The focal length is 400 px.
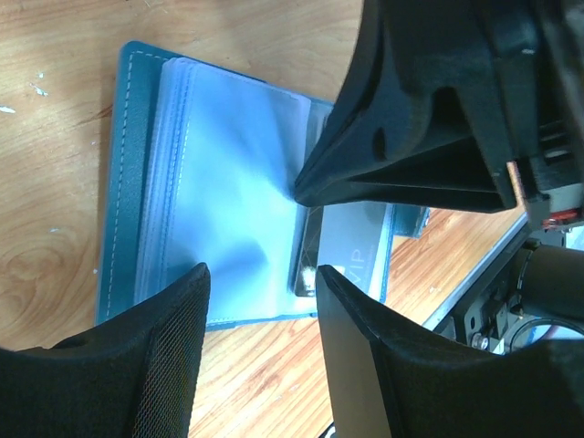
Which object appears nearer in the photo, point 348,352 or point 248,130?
point 348,352

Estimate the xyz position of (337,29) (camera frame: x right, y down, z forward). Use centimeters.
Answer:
(2.1, -8.9, 18.7)

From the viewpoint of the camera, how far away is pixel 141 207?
134 mm

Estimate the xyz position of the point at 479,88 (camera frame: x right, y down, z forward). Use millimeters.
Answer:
(31, -22, 68)

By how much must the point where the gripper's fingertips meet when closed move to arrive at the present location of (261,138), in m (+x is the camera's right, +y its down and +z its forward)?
(0.000, -0.052, 0.007)

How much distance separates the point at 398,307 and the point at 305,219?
0.114 metres

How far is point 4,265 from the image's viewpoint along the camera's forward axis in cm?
11.2

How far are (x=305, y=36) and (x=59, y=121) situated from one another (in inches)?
4.30

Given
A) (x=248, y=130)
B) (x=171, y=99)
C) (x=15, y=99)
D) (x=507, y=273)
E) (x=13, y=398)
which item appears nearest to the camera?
(x=13, y=398)

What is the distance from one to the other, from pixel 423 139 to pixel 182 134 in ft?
0.263

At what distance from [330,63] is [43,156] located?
0.130m

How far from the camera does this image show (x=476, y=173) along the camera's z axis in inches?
4.83

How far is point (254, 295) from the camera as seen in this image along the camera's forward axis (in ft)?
0.545

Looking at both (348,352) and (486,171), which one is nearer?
(348,352)

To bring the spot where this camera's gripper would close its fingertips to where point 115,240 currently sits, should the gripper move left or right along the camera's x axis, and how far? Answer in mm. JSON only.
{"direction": "left", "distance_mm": 48}

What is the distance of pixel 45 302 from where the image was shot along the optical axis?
121 millimetres

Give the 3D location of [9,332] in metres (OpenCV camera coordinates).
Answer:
(-0.088, 0.035, 0.115)

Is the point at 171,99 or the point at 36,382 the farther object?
the point at 171,99

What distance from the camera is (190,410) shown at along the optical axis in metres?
0.121

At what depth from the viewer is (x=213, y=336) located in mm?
166

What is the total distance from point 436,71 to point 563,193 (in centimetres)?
5.5

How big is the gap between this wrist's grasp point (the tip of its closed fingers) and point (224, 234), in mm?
20

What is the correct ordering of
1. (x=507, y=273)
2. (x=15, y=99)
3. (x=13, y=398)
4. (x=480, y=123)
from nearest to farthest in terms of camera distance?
(x=13, y=398), (x=480, y=123), (x=15, y=99), (x=507, y=273)

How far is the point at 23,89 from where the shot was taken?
10.9 cm

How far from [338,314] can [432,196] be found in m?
0.069

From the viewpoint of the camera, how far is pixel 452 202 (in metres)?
0.145

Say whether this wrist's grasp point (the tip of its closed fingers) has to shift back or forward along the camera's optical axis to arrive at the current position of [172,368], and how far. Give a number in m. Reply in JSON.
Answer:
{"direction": "back", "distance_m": 0.054}
